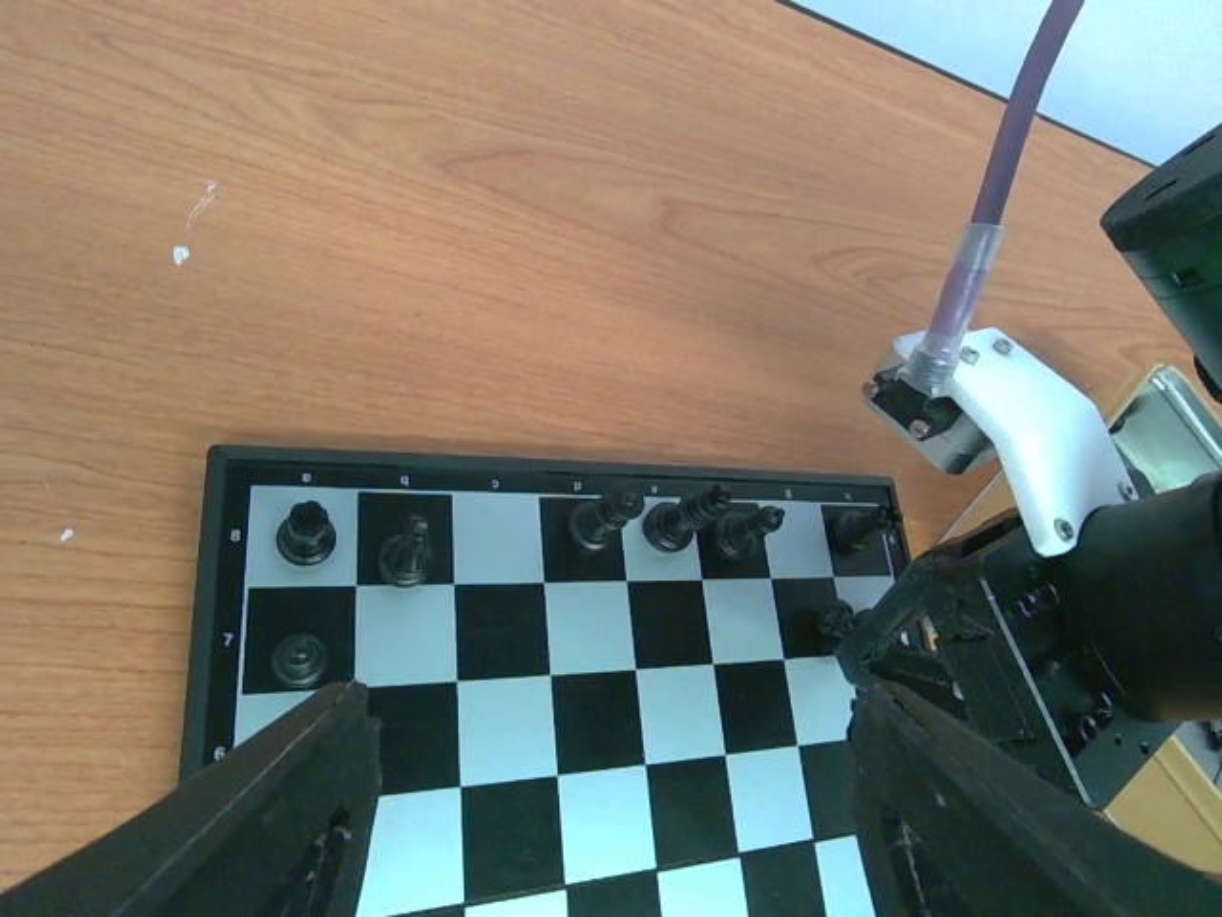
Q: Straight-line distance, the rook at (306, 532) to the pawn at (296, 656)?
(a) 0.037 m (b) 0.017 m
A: (a) 0.037 m
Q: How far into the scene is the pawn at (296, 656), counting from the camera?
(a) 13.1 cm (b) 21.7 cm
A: (b) 21.7 cm
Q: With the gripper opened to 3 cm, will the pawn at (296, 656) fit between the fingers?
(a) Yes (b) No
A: (a) Yes
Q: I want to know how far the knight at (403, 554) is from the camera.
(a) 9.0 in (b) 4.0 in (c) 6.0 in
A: (a) 9.0 in
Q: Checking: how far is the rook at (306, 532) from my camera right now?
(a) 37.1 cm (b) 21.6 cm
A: (b) 21.6 cm
